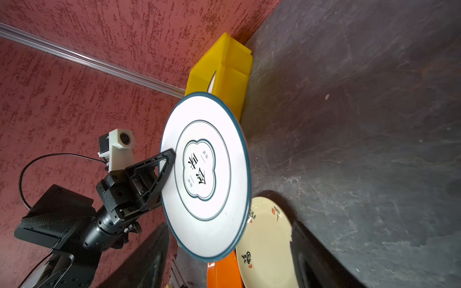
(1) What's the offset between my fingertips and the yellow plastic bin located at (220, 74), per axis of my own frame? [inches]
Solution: Left by 1 inch; up by 2 inches; forward by 14 inches.
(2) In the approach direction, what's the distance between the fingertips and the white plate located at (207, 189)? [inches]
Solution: 3 inches.
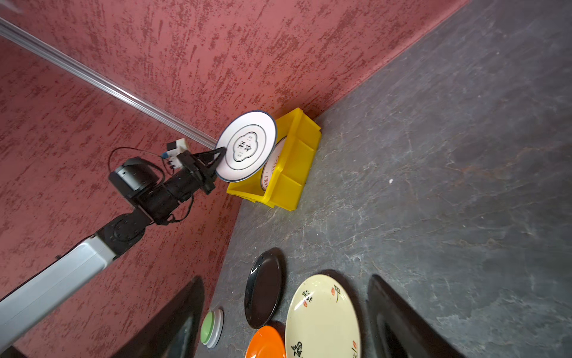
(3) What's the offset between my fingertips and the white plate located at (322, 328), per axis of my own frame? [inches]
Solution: Right by 3 inches; down by 10 inches; forward by 5 inches.
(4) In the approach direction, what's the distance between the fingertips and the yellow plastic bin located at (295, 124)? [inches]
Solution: 17 inches.
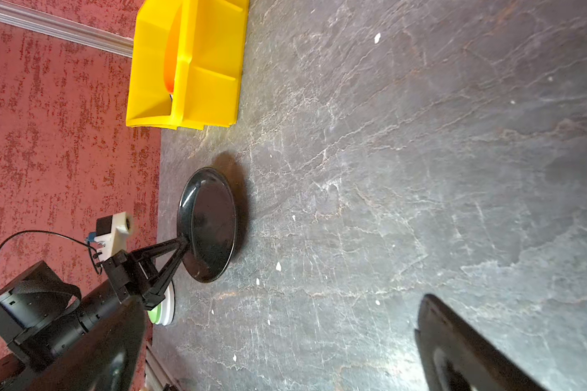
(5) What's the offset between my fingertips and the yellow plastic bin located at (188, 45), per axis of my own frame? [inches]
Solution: Left by 4 inches; up by 2 inches; forward by 12 inches.
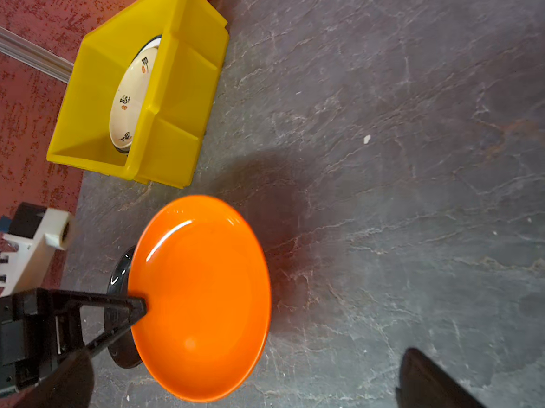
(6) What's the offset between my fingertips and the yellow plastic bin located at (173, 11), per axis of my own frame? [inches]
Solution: Left by 3 inches; up by 4 inches; forward by 14 inches.
